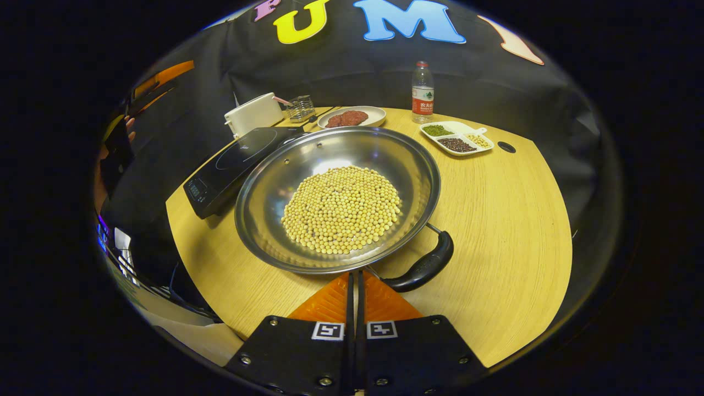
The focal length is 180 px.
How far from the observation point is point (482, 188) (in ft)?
0.80

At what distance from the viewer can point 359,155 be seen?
0.29m

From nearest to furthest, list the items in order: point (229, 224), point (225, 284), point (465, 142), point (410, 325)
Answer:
point (410, 325) < point (225, 284) < point (229, 224) < point (465, 142)

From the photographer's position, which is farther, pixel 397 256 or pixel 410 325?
pixel 397 256

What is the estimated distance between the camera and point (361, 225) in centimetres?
22.0

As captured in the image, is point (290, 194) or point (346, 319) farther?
point (290, 194)

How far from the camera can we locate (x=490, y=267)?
15.6cm

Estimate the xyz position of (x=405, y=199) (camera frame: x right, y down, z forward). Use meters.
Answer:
(0.068, -0.004, 0.224)

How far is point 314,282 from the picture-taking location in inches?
7.44

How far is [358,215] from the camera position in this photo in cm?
23.1

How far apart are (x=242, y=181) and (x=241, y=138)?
26.6 cm

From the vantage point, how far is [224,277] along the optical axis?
197 mm

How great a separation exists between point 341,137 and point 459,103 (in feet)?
1.48

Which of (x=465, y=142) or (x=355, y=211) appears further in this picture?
(x=465, y=142)

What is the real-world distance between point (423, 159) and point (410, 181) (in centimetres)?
4.0

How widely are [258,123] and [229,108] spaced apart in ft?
1.41

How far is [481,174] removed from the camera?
0.869 ft

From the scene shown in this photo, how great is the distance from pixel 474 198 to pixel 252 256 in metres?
0.36

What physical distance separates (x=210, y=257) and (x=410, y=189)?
0.36 meters

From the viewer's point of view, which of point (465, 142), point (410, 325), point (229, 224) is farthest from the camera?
point (465, 142)

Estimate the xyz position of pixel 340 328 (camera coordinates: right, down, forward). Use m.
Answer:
(-0.006, 0.068, 0.063)

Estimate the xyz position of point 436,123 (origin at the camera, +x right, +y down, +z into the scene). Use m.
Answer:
(0.228, -0.243, 0.396)

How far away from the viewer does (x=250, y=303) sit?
0.17m
